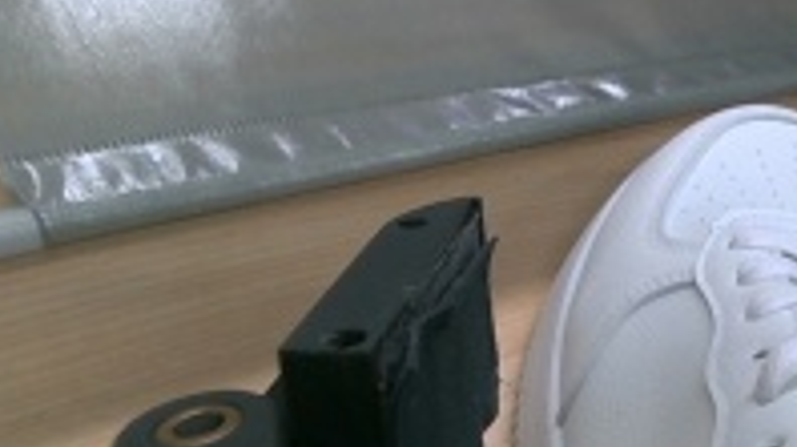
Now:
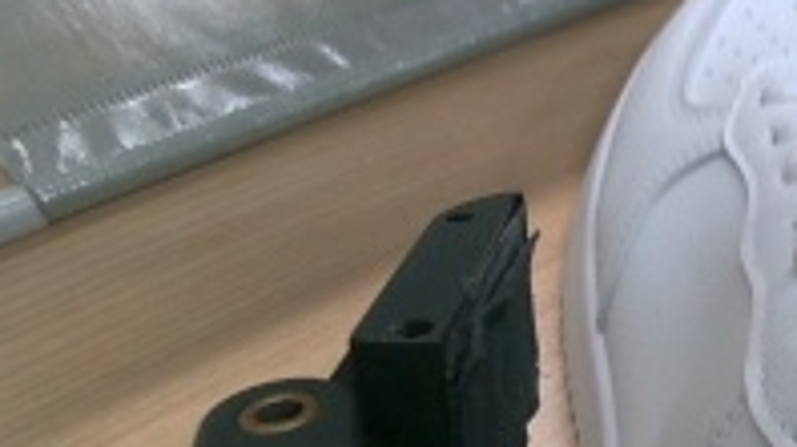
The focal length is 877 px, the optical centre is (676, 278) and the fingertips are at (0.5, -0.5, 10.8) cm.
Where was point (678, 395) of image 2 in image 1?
out of view
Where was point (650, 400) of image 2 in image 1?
out of view
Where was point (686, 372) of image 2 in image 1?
out of view
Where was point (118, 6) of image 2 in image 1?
[142, 56]
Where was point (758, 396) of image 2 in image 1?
out of view
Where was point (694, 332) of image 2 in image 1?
[653, 436]
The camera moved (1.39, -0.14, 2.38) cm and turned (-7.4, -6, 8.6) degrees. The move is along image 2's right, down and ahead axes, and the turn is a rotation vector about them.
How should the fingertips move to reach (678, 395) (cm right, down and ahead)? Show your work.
In image 1: out of view, so can't triangulate
Estimated depth ≈ 15.0 cm
Right of the camera = (x - centre x) * depth / focal length = (678 - 676) * 15.0 / 877 = 0.0 cm
Down from the camera = (y - centre y) * depth / focal length = (395 - 278) * 15.0 / 877 = 2.0 cm
From the fingertips = (right, down, depth) - fingertips = (0.0, 2.0, 15.0) - (0.5, -0.5, 10.8) = (-0.5, 2.5, 4.2) cm
If I closed now, would that point be between the fingertips? no
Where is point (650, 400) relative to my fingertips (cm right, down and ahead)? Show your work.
In image 1: out of view, so can't triangulate
Estimated depth ≈ 16.0 cm
Right of the camera = (x - centre x) * depth / focal length = (650 - 676) * 16.0 / 877 = -0.5 cm
Down from the camera = (y - centre y) * depth / focal length = (400 - 278) * 16.0 / 877 = 2.2 cm
From the fingertips = (right, down, depth) - fingertips = (-0.5, 2.2, 16.0) - (0.5, -0.5, 10.8) = (-1.0, 2.7, 5.2) cm
If I closed now, would that point be between the fingertips? no
